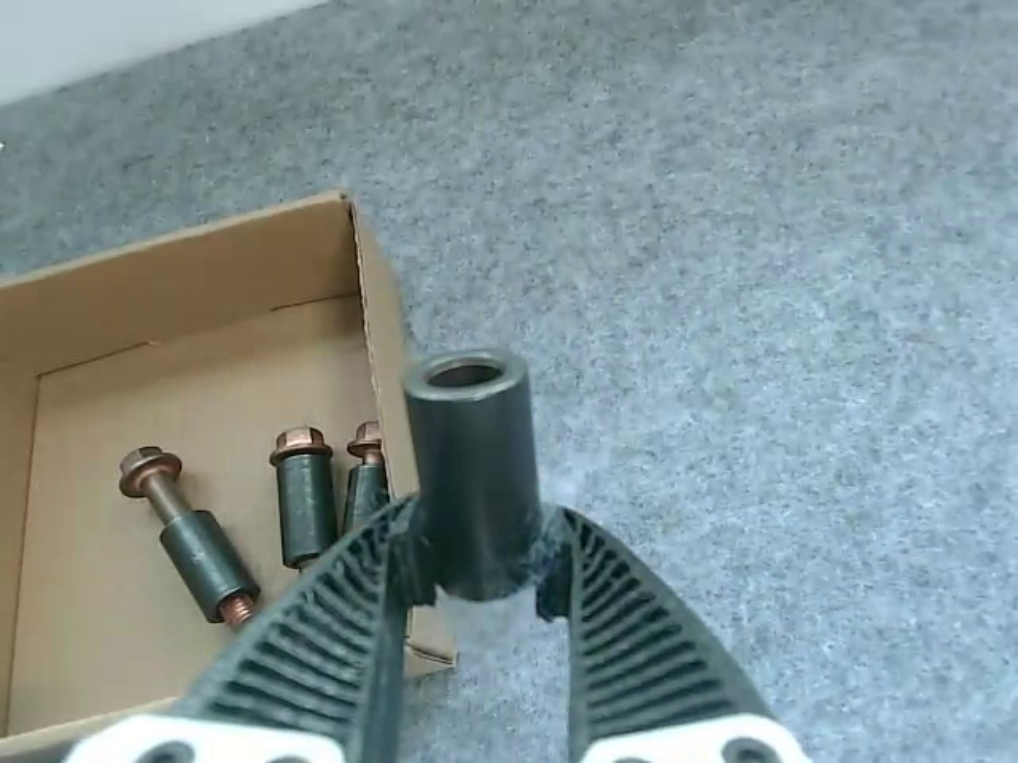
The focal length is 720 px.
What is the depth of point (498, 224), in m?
0.282
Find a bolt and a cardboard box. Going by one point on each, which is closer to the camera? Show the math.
Bolt: pixel (366, 445), depth: about 23.2 cm
Cardboard box: pixel (196, 342), depth: about 27.8 cm
Compare the depths: 23.2 < 27.8
Closer to the camera: bolt
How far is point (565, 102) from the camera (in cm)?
30.3
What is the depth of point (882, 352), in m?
0.238
